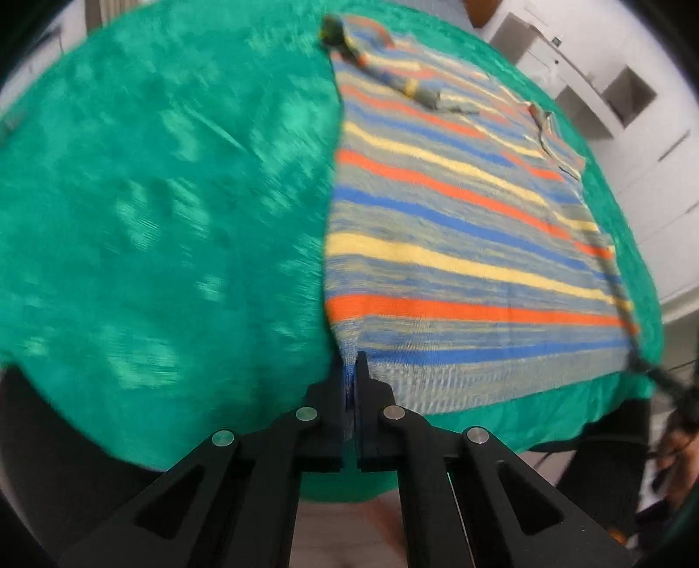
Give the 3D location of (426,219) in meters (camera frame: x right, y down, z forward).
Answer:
(0.048, -0.043, 0.154)

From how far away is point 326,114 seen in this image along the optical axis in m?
0.158

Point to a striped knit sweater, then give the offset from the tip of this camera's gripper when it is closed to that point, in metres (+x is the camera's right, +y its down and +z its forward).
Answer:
[459, 245], offset (0.070, -0.063, 0.025)

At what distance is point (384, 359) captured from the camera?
0.122m

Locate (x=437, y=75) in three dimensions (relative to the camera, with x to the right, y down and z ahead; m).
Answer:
(0.117, -0.278, 0.250)

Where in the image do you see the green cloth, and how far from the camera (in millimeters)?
(153, 210), 111 millimeters

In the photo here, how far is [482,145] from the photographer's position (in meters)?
0.204

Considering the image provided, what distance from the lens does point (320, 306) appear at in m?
0.123

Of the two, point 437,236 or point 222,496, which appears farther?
point 437,236

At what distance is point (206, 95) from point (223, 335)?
176 mm

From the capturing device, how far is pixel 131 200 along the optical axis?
10.8 centimetres

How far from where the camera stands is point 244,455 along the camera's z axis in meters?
0.062

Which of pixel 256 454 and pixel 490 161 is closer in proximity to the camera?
pixel 256 454

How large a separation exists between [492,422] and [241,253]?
0.554 ft

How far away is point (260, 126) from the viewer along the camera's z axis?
0.142m

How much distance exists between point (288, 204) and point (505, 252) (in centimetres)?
14.8

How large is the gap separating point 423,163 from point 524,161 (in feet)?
0.538

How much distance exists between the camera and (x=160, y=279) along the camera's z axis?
0.108m

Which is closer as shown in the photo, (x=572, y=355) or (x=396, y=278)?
(x=396, y=278)
